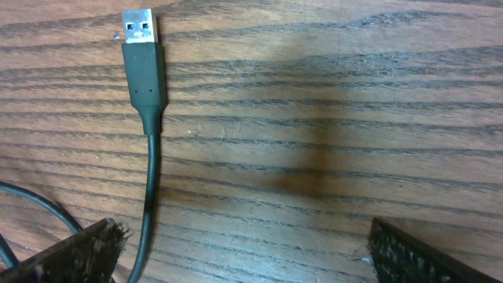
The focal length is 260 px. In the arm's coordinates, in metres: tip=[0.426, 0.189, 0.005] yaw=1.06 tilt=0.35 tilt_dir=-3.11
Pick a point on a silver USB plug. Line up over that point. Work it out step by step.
Silver USB plug: at (138, 19)
Spot straight below the gripper: (254, 219)
Error right in the picture ≈ -0.044 m
Error up in the picture ≈ 0.081 m
Picture right, in the arm's axes = (cos(yaw), sin(yaw)) = (cos(1.06), sin(1.06)) = (0.489, 0.872)
Picture up, in the arm's axes = (-sin(yaw), cos(yaw)) = (-0.872, 0.489)
Move = error right × picture right + error up × picture up = -0.044 × (0.489, 0.872) + 0.081 × (-0.872, 0.489) = (-0.092, 0.001) m
Goal = tip + move = (0.426, 0.189) + (-0.092, 0.001) = (0.334, 0.190) m
Distance to move = √((-0.092)² + 0.001²) = 0.092 m
Lined up before moving (within 0.02 m)? 0.092 ≥ 0.02, so no
